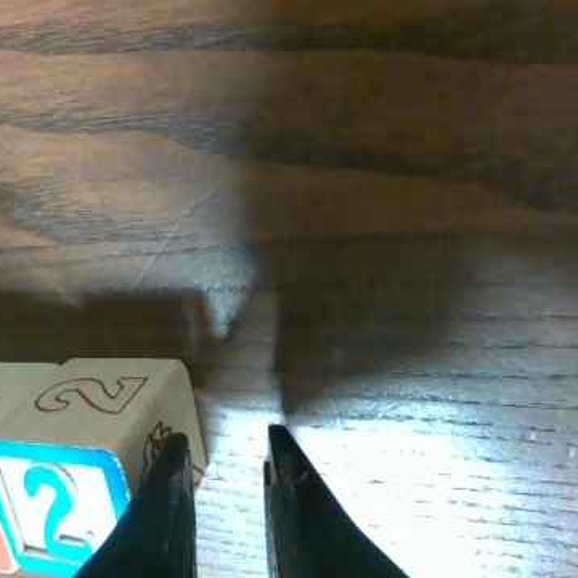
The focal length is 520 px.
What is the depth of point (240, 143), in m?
0.09
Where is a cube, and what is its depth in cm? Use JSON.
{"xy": [68, 451], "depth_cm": 8.4}
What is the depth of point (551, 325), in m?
0.08
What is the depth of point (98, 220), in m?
0.10
